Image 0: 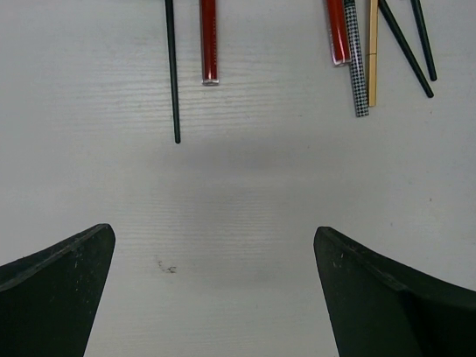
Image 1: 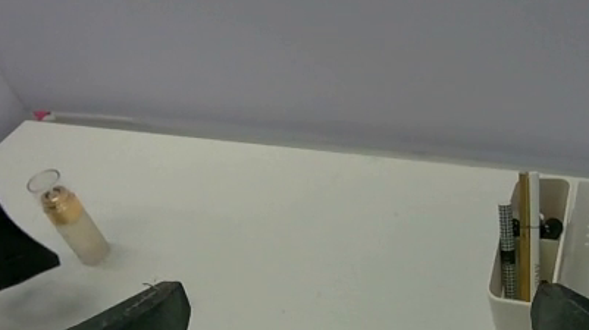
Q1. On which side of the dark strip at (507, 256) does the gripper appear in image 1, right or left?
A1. left

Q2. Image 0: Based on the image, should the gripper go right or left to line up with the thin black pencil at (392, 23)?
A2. right

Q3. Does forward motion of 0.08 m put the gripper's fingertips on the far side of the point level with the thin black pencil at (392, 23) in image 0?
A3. No

